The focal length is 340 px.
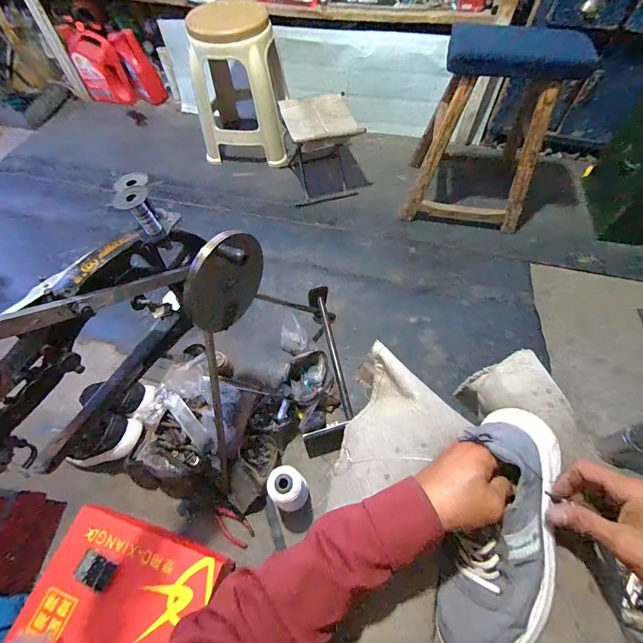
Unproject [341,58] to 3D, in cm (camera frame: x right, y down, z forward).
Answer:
(7.3, -95.4, 123.2)

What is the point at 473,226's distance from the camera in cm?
112.2

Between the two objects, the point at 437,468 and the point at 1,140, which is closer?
the point at 437,468

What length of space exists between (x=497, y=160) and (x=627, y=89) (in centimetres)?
36.1

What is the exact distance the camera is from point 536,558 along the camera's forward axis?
1.048ft

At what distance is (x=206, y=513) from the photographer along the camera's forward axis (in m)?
0.693

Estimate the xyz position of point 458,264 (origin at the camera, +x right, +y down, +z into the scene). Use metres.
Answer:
(0.426, -0.177, 1.056)

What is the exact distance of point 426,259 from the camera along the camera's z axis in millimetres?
1055

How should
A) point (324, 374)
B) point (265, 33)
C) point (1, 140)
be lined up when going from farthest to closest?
point (1, 140)
point (265, 33)
point (324, 374)

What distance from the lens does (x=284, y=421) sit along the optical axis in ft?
2.513

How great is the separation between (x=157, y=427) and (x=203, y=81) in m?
1.021

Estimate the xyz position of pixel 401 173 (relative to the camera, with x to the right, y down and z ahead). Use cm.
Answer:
(29.8, -54.9, 126.4)

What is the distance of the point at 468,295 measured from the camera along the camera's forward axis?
3.292 feet

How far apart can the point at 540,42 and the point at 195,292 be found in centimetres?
126.9

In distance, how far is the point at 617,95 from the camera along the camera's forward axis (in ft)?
3.328

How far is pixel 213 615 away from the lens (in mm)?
266

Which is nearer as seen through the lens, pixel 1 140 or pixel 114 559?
pixel 114 559

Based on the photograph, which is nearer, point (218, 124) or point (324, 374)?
point (324, 374)

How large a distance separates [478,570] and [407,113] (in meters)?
1.460

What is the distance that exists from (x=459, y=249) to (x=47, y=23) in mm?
1661

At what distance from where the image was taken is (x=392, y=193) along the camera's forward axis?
121.9cm

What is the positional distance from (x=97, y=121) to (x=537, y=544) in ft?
5.846

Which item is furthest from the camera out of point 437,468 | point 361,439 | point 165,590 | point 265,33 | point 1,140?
point 1,140
